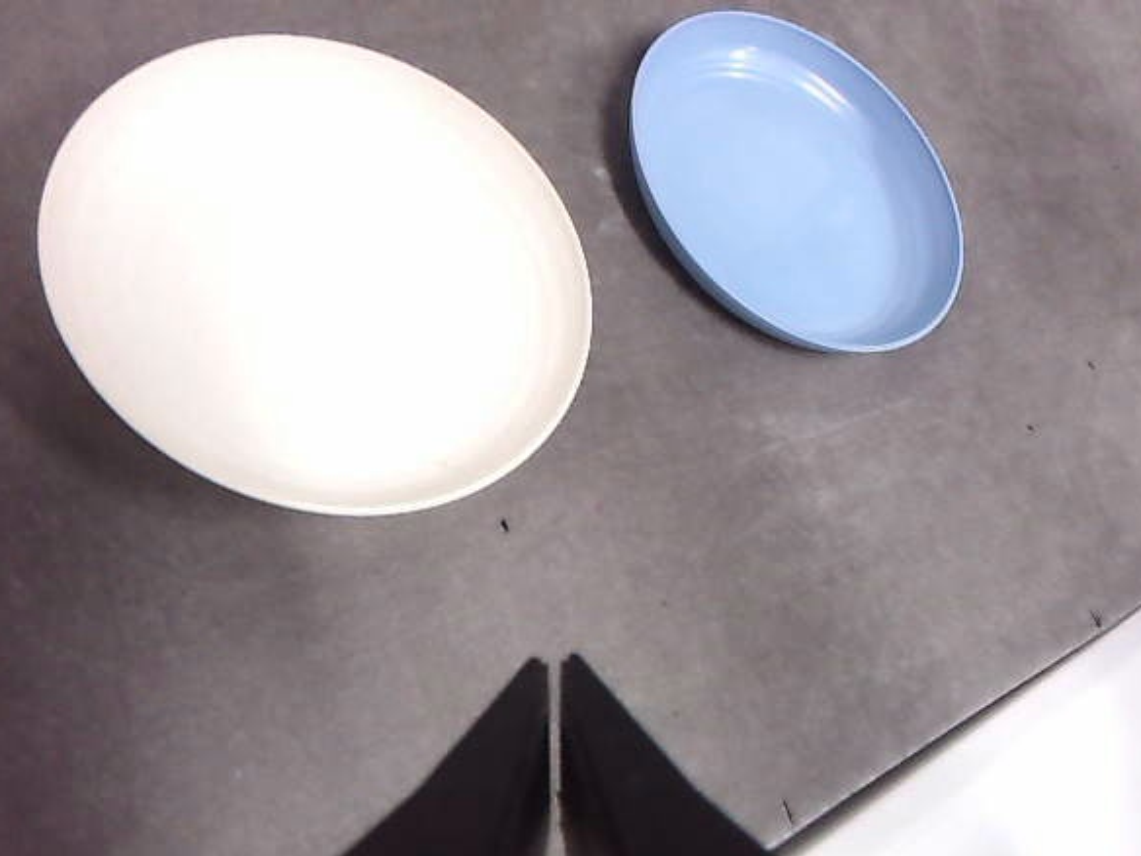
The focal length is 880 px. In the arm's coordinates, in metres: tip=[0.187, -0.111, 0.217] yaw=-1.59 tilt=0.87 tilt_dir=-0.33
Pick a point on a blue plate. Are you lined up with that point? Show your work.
Blue plate: at (796, 186)
Where the gripper would land if lowered straight down: (355, 813)
Offset right in the picture: about 0.204 m
Offset up in the picture: about 0.321 m
Picture right, in the arm's axes = (cos(yaw), sin(yaw)) = (cos(-1.59), sin(-1.59)) = (-0.019, -1.000)
Picture up, in the arm's axes = (-sin(yaw), cos(yaw)) = (1.000, -0.019)
Move = offset right * picture right + offset up * picture up = 0.204 * (-0.019, -1.000) + 0.321 * (1.000, -0.019) = (0.317, -0.210) m
New position = tip + move = (0.187, -0.111) + (0.317, -0.210) = (0.504, -0.321) m
Length of the move = sqrt(0.317^2 + (-0.210)^2) = 0.380 m
Lined up (within 0.02 m)? 0.380 >= 0.02, so no
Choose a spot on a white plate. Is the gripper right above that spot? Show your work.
White plate: at (317, 278)
Where the gripper would land if lowered straight down: (355, 813)
Offset right in the picture: about -0.036 m
Offset up in the picture: about 0.196 m
Picture right, in the arm's axes = (cos(yaw), sin(yaw)) = (cos(-1.59), sin(-1.59)) = (-0.019, -1.000)
Picture up, in the arm's axes = (-sin(yaw), cos(yaw)) = (1.000, -0.019)
Move = offset right * picture right + offset up * picture up = -0.036 * (-0.019, -1.000) + 0.196 * (1.000, -0.019) = (0.197, 0.032) m
New position = tip + move = (0.187, -0.111) + (0.197, 0.032) = (0.384, -0.079) m
Length of the move = sqrt(0.197^2 + 0.032^2) = 0.200 m
Lined up (within 0.02 m)? 0.200 >= 0.02, so no
